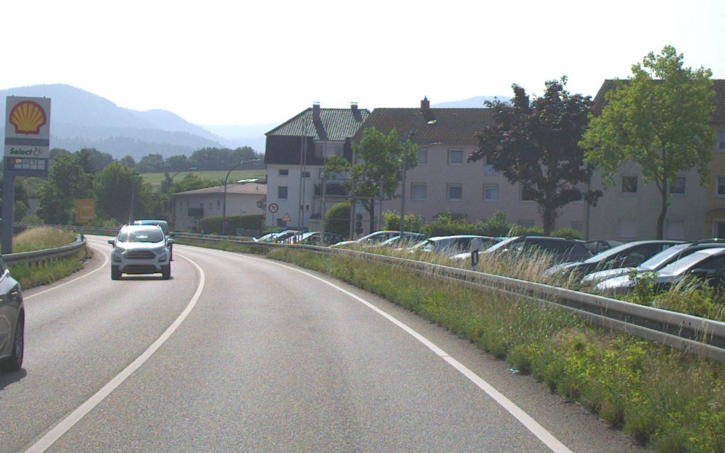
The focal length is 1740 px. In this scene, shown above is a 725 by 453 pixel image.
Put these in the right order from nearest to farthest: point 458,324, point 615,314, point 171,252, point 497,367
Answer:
point 615,314 < point 497,367 < point 458,324 < point 171,252

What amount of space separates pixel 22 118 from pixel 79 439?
63.9 meters

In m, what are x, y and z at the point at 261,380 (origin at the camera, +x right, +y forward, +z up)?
(-1.04, 17.96, -1.58)

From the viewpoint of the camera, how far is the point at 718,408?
11397 mm

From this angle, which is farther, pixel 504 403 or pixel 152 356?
pixel 152 356

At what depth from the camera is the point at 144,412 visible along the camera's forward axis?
1476 cm

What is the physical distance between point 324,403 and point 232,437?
262 centimetres

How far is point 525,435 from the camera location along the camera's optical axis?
13201 millimetres

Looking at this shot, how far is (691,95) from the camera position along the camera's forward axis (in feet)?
260

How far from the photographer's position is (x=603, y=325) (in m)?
19.1

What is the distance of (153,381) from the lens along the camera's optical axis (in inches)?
699

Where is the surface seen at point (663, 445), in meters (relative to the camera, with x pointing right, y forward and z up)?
(1.96, 11.36, -1.41)

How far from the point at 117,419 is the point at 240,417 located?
1.01 meters

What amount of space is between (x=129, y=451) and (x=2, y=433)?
4.88 feet

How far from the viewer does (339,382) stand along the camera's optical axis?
17.7 m

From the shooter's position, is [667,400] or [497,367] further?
[497,367]

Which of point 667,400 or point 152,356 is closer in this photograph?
point 667,400

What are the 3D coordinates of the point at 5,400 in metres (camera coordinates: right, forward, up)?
(-3.24, 15.80, -1.57)

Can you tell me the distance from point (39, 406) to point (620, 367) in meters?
5.04

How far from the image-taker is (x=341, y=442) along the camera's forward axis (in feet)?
41.7

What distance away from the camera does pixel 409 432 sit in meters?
13.3

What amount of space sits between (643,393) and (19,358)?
23.1 feet

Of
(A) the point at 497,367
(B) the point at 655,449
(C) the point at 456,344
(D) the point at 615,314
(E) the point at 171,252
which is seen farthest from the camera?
(E) the point at 171,252
